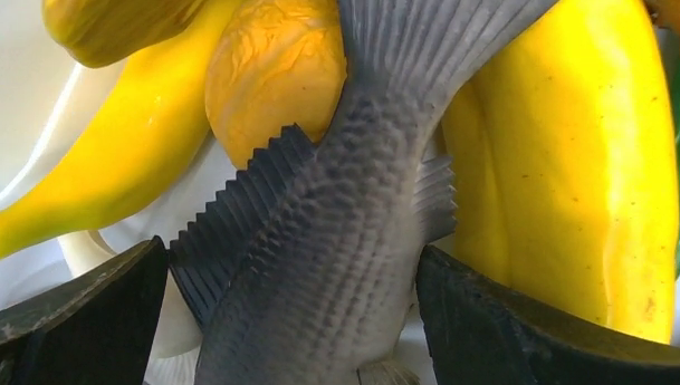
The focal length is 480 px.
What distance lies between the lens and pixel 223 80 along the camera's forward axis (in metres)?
0.13

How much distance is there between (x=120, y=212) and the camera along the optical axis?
157 millimetres

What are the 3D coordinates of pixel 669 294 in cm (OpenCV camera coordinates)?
(6.4, 2.0, 9.9)

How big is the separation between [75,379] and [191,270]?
45 mm

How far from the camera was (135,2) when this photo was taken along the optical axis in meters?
0.10

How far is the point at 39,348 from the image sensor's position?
76mm

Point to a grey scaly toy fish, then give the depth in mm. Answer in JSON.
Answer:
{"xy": [310, 337], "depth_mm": 115}

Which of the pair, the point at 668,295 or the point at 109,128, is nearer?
the point at 668,295

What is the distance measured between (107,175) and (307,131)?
0.07 metres

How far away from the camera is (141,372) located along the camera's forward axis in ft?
0.41

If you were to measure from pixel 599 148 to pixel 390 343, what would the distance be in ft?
0.21

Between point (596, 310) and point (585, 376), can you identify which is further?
point (596, 310)

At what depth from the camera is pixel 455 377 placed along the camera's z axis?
0.385 feet

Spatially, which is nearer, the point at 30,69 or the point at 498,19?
the point at 498,19

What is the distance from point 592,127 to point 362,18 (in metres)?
0.05

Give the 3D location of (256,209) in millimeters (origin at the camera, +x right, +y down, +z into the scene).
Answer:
(-20, 4, 115)

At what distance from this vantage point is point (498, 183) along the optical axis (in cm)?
10.7

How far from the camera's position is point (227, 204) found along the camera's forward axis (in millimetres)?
119
